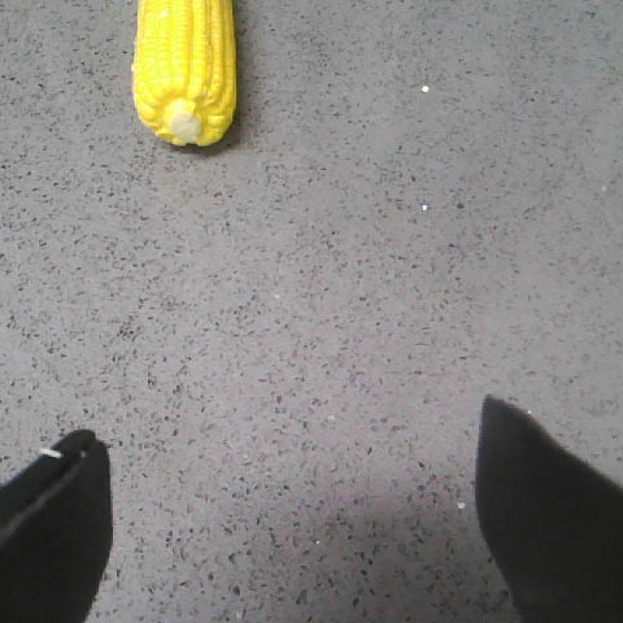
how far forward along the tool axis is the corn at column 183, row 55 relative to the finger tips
21.9 cm
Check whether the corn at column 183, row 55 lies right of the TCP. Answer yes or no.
No
